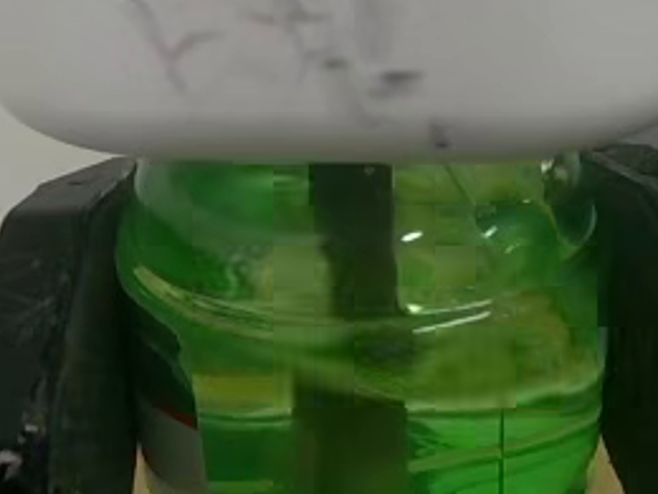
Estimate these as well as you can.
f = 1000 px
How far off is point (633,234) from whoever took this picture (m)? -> It's about 0.08 metres away.
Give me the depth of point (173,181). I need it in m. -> Looks like 0.08 metres.
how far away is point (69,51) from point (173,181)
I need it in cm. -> The distance is about 2 centimetres.
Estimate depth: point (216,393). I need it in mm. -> Maybe 75 millimetres.
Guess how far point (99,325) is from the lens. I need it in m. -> That's 0.08 metres.
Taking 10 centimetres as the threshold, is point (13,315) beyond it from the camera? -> no
